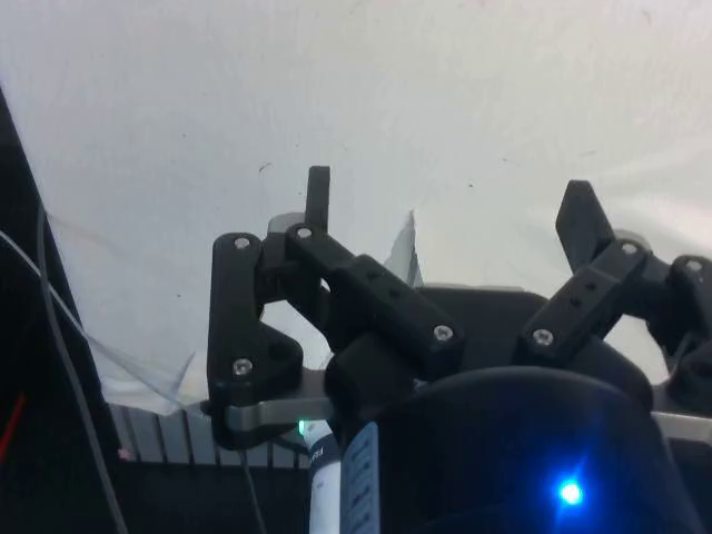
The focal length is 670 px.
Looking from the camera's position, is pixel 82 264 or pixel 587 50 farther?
pixel 82 264

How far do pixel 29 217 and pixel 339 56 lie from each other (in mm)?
371

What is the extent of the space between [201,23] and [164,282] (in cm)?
31.7

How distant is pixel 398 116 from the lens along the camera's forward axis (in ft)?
1.976

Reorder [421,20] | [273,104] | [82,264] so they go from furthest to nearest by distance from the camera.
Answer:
[82,264]
[273,104]
[421,20]

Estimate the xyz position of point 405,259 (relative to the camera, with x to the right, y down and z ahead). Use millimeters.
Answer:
(51, -21, 728)

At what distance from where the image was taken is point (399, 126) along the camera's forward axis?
61.0 centimetres

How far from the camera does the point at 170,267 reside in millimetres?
747

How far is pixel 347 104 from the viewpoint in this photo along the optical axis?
0.593m

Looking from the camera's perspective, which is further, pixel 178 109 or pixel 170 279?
pixel 170 279

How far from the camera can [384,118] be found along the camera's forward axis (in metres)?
0.604

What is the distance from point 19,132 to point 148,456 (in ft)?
1.938

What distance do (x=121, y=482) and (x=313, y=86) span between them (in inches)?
30.78

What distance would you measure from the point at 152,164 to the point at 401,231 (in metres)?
0.253

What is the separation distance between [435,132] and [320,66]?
12.0cm

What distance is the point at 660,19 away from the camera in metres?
0.535

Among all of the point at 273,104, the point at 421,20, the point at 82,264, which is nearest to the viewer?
the point at 421,20

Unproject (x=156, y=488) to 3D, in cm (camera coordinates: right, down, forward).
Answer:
(-32.5, 33.8, 109.8)

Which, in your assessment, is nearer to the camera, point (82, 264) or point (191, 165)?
point (191, 165)

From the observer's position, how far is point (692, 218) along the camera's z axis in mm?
683

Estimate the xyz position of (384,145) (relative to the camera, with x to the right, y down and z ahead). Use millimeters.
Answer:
(24, -124, 624)

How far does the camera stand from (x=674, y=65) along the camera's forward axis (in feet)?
1.846

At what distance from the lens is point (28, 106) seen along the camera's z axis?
0.600 m
